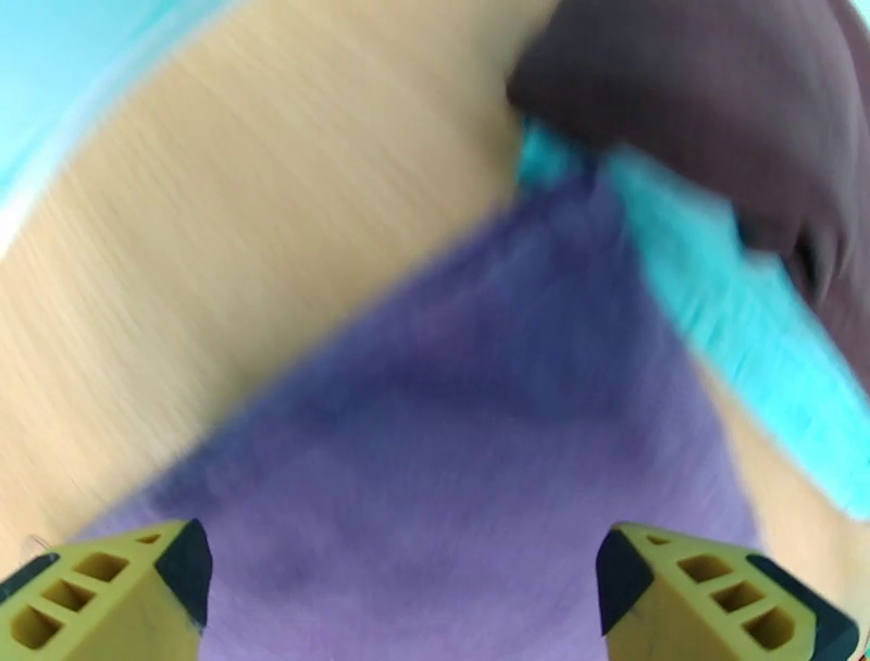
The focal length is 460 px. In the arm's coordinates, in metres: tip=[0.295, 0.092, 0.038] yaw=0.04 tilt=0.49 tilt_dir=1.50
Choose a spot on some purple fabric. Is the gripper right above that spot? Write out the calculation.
Purple fabric: at (414, 501)
Going straight down, the gripper lands at: (409, 513)
Gap right in the picture ≈ 0.001 m
Gap up in the picture ≈ 0.004 m
Picture right, in the arm's axes = (cos(yaw), sin(yaw)) = (cos(0.04), sin(0.04)) = (0.999, 0.040)
Picture up, in the arm's axes = (-sin(yaw), cos(yaw)) = (-0.040, 0.999)
Move = gap right × picture right + gap up × picture up = 0.001 × (0.999, 0.040) + 0.004 × (-0.040, 0.999) = (0.001, 0.004) m
New position = tip + move = (0.295, 0.092) + (0.001, 0.004) = (0.296, 0.096) m
Distance to move = √(0.001² + 0.004²) = 0.004 m
Lined up (within 0.02 m)? 0.004 < 0.02, so yes
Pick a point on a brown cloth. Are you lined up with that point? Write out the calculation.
Brown cloth: at (744, 95)
Going straight down, the gripper lands at: (409, 513)
Gap right in the picture ≈ 0.070 m
Gap up in the picture ≈ 0.101 m
Picture right, in the arm's axes = (cos(yaw), sin(yaw)) = (cos(0.04), sin(0.04)) = (0.999, 0.040)
Picture up, in the arm's axes = (-sin(yaw), cos(yaw)) = (-0.040, 0.999)
Move = gap right × picture right + gap up × picture up = 0.070 × (0.999, 0.040) + 0.101 × (-0.040, 0.999) = (0.066, 0.104) m
New position = tip + move = (0.295, 0.092) + (0.066, 0.104) = (0.361, 0.196) m
Distance to move = √(0.066² + 0.104²) = 0.123 m
Lined up (within 0.02 m)? 0.123 ≥ 0.02, so no
